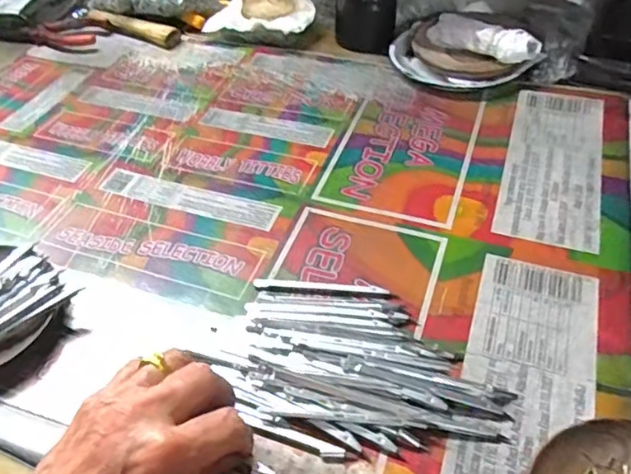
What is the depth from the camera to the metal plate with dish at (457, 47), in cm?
59.0
